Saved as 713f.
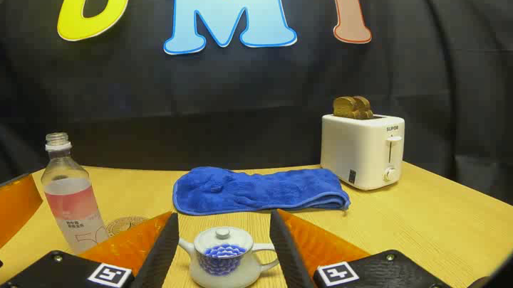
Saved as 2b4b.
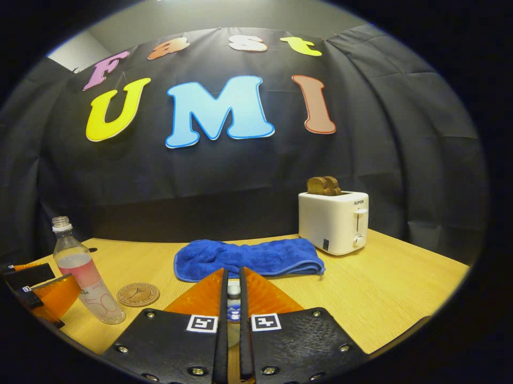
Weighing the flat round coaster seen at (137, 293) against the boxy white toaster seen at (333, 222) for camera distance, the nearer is the flat round coaster.
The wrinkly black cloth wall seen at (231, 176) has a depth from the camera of 0.51 metres.
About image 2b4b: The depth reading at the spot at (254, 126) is 0.52 metres.
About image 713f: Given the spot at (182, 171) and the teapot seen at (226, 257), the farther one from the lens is the spot at (182, 171).
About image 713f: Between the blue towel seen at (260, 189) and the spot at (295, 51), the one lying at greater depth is the spot at (295, 51).
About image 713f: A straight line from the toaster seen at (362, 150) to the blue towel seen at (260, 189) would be 0.21 metres long.
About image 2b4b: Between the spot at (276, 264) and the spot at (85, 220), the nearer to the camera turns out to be the spot at (276, 264).
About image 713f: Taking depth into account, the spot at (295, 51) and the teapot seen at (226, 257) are 0.56 metres apart.
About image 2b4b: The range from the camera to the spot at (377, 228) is 0.55 metres.
